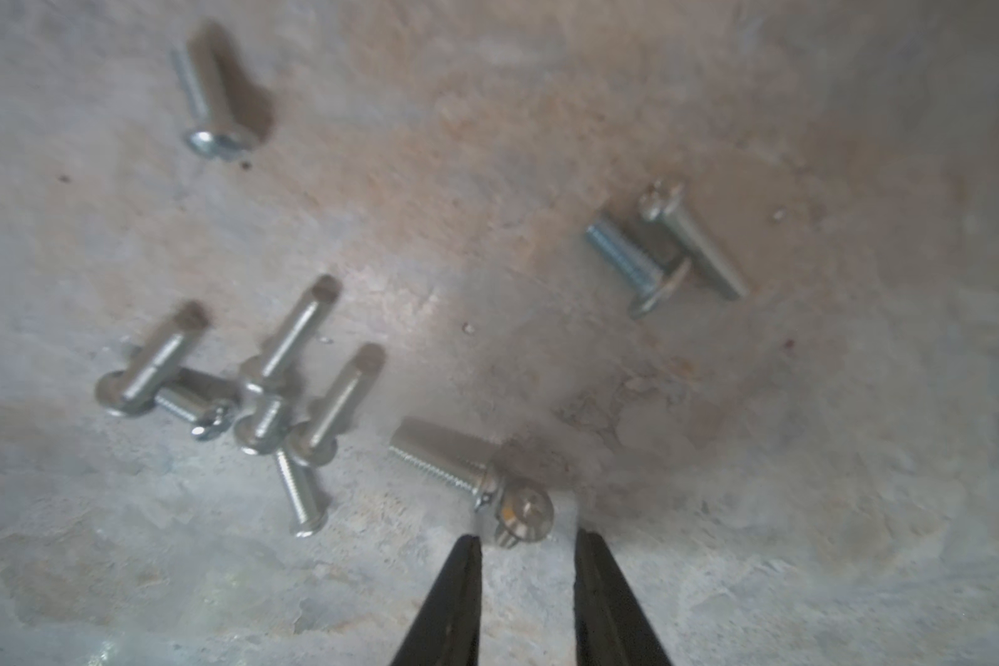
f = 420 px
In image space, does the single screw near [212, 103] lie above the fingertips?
Yes.

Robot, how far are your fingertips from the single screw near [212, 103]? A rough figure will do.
It measures 10cm.

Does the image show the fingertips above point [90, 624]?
Yes.

